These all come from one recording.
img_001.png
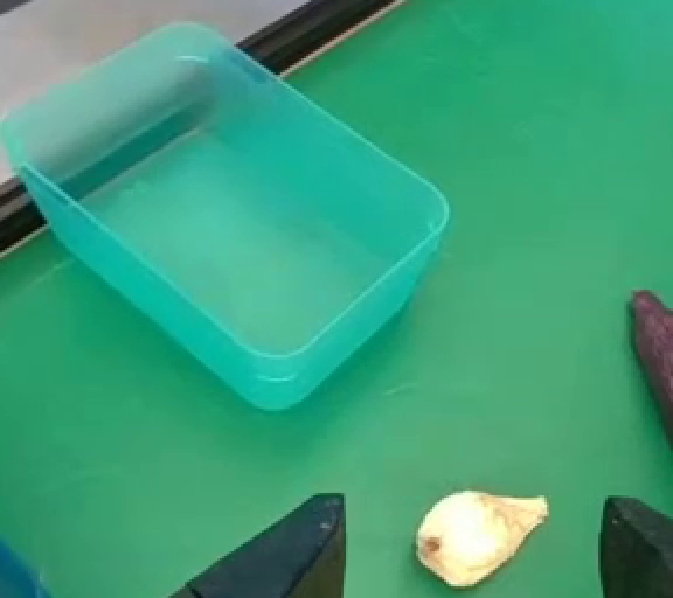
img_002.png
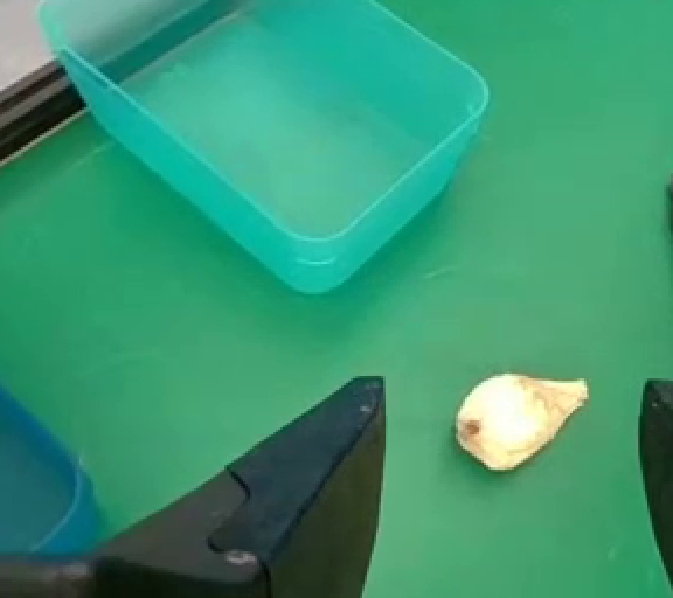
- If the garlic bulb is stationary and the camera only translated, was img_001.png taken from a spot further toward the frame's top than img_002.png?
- yes
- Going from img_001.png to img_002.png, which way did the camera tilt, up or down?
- down
